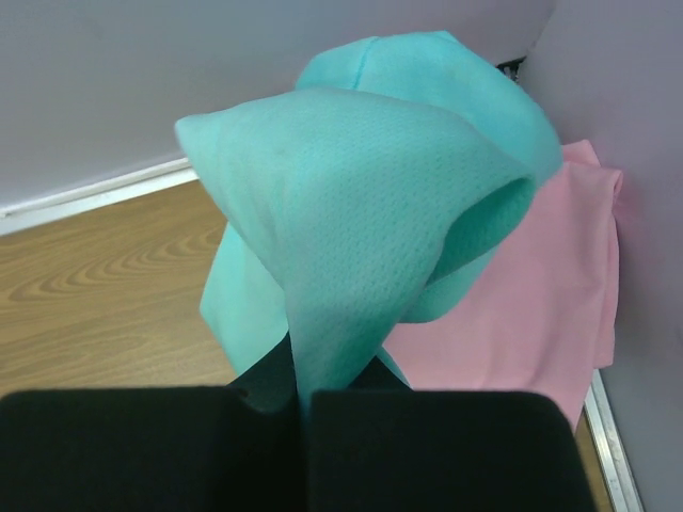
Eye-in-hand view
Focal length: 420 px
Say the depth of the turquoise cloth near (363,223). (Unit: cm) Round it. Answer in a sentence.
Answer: The depth at the turquoise cloth near (363,223) is 9cm.
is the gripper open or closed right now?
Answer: It's closed, pinching the fabric between its jaws.
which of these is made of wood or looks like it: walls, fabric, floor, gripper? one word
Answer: Floor
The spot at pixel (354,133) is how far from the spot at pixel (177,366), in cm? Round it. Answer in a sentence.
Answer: The spot at pixel (177,366) and the spot at pixel (354,133) are 35cm apart.
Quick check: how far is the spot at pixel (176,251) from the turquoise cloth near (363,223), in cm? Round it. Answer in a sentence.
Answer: The straight-line distance between the spot at pixel (176,251) and the turquoise cloth near (363,223) is 35cm.
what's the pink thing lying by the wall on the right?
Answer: a piece of pink fabric
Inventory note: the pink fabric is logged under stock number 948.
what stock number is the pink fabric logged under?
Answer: The pink fabric is logged under stock number 948.
